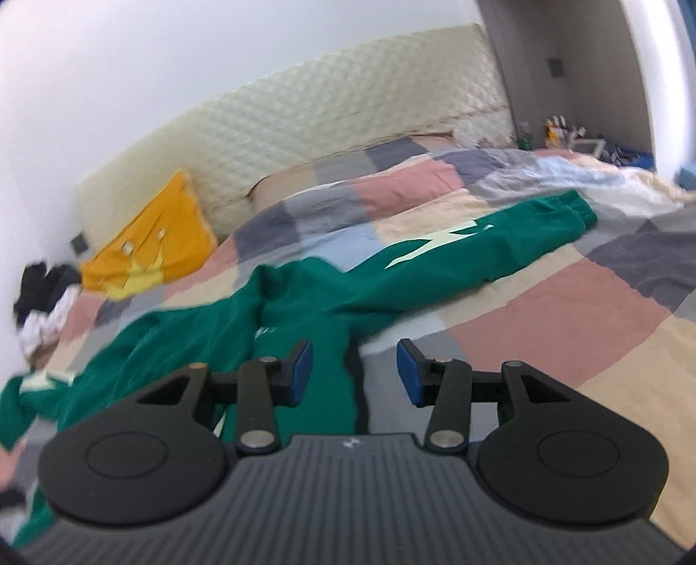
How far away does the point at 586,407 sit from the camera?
55 millimetres

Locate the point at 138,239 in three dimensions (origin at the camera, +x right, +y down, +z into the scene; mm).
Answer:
(-734, -86, 890)

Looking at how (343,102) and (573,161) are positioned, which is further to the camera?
(343,102)

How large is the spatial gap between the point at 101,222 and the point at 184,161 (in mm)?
473

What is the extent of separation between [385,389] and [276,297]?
0.768ft

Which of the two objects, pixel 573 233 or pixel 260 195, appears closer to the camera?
pixel 573 233

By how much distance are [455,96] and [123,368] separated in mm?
1231

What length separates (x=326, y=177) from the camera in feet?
2.950

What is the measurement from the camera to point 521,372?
0.078 metres

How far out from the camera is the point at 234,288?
0.628 meters

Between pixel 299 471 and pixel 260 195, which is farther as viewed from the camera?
pixel 260 195

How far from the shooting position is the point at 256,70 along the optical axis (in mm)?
940

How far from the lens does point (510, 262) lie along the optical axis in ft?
1.280

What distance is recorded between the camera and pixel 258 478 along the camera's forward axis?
0.043m

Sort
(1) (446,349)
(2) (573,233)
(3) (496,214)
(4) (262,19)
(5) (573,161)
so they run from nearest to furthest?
1. (1) (446,349)
2. (2) (573,233)
3. (3) (496,214)
4. (5) (573,161)
5. (4) (262,19)

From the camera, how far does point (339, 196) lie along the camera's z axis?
728 millimetres

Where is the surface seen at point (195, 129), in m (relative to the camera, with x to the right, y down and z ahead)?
(-0.555, -0.475, 0.931)

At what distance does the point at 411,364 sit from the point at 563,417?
0.177ft

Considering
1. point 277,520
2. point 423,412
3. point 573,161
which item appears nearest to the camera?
point 277,520

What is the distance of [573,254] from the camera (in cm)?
37.1

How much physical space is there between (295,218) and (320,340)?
1.533ft

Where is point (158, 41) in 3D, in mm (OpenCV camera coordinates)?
(-762, -879, 822)

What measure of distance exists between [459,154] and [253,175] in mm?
668
